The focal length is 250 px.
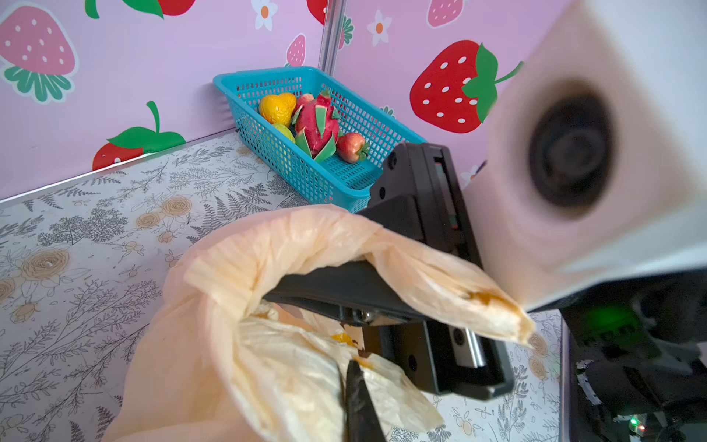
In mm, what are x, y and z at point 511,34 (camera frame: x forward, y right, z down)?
(454, 311, -341)

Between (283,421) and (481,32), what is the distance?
0.65 metres

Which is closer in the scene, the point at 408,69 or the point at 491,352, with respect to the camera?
the point at 491,352

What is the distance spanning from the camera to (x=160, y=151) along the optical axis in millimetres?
471

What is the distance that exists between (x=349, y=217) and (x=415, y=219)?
0.106 feet

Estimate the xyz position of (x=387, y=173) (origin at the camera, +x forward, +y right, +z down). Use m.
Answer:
(0.121, 0.022, -0.027)

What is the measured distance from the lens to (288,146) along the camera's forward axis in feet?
1.20

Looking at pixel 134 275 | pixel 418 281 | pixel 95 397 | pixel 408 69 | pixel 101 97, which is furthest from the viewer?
pixel 408 69

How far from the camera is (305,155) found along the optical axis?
359mm

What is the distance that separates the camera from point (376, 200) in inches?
5.44

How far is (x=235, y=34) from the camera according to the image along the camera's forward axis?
466 mm

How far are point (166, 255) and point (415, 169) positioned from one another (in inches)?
13.86

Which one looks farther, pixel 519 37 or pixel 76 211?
pixel 519 37

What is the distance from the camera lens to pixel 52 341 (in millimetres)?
247

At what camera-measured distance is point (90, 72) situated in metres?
0.34

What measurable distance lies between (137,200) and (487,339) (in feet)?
1.52

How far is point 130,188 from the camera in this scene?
0.38m

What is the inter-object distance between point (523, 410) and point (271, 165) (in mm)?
530

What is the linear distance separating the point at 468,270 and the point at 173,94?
1.797ft

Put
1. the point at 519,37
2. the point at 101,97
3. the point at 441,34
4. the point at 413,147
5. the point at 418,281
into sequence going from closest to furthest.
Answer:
the point at 418,281 → the point at 413,147 → the point at 101,97 → the point at 519,37 → the point at 441,34

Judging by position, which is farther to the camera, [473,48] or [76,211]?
[473,48]

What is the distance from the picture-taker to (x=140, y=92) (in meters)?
0.40

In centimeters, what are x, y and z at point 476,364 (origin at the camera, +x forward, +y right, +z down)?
(9.2, 5.0, 4.6)
